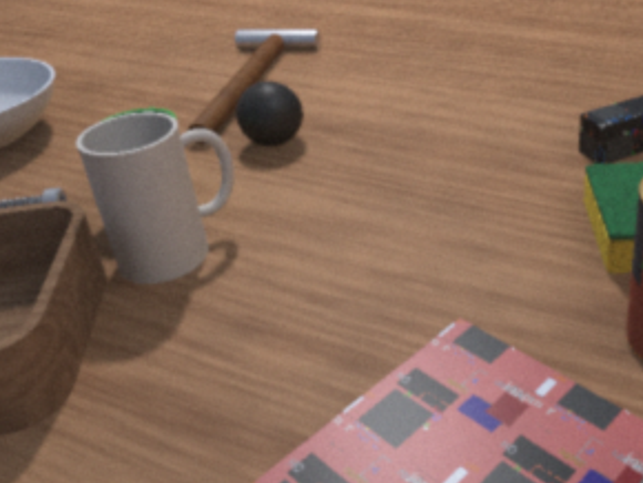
the hammer located at (251, 69) depth - 907 mm.
point (615, 262) depth - 526 mm.
depth to point (7, 255) - 631 mm.
farther object (point (590, 300) | point (433, 444)) - Point (590, 300).
point (9, 127) or point (269, 291) in front - Point (269, 291).
camera depth of point (18, 222) - 615 mm.
